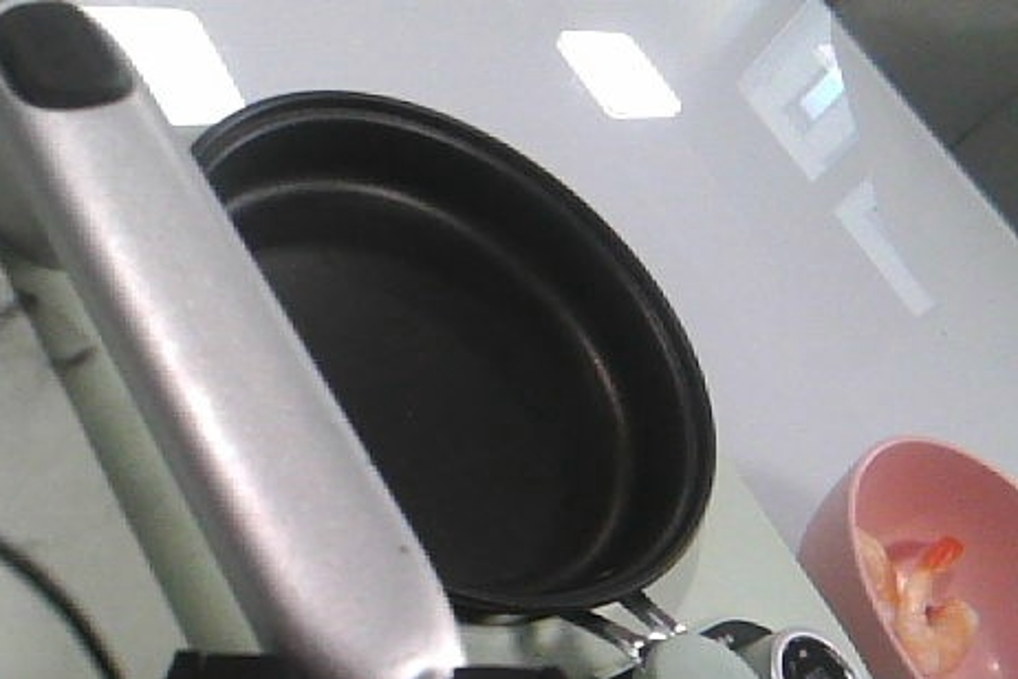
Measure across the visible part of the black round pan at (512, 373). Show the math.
Physical span ≈ 16.0 cm
Edge pixels: (353, 95), (639, 586)
Span in pixels = √((639 − 353)² + (586 − 95)²) = 568 px
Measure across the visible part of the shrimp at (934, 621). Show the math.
Physical span ≈ 4.6 cm
Edge pixels: (921, 553), (945, 672)
Span in pixels = √((945 − 921)² + (672 − 553)²) = 121 px
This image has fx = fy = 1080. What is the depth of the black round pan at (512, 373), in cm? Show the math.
Distance = focal length × physical span ÷ span in pixels = 1080 × 16.0 ÷ 568 = 30.4 cm
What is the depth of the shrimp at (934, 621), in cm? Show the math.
Distance = focal length × physical span ÷ span in pixels = 1080 × 4.6 ÷ 121 = 41.1 cm
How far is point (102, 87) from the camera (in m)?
0.146
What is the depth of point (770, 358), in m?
0.489
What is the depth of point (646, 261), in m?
0.484
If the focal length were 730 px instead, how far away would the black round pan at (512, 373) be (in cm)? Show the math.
Distance = focal length × physical span ÷ span in pixels = 730 × 16.0 ÷ 568 = 20.6 cm
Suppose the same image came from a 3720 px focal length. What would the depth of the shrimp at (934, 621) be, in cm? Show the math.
Distance = focal length × physical span ÷ span in pixels = 3720 × 4.6 ÷ 121 = 141.4 cm
